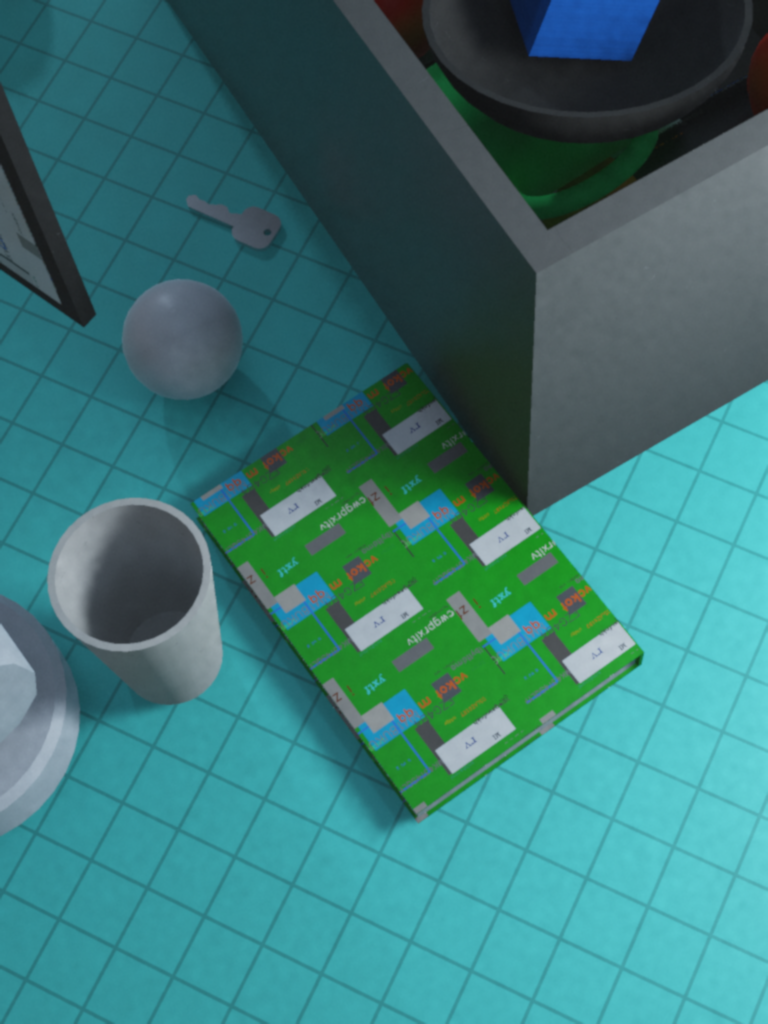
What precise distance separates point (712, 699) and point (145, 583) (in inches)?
10.06

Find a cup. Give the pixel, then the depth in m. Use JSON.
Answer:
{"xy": [140, 596], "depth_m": 0.795}

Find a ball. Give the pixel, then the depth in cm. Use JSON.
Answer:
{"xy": [182, 339], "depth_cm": 81.4}

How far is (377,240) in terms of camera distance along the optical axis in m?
0.81

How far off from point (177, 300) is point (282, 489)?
0.10 meters

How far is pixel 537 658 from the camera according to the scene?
781mm

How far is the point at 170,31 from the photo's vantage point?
0.95 m

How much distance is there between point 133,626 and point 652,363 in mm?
260

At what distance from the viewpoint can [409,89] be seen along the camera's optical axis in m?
0.66

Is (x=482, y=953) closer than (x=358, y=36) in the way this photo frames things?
No

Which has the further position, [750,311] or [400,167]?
[750,311]

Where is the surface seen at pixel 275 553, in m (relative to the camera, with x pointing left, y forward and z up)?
(0.049, 0.808, -0.019)

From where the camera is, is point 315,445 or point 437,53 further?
point 315,445

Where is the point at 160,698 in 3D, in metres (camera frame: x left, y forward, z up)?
(0.099, 0.788, -0.082)

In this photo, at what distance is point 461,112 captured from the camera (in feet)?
2.53

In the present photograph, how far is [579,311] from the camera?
670 millimetres

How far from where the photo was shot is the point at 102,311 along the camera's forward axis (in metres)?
0.88

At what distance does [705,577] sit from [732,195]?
21.1cm

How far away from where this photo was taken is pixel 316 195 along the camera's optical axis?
87.5 cm
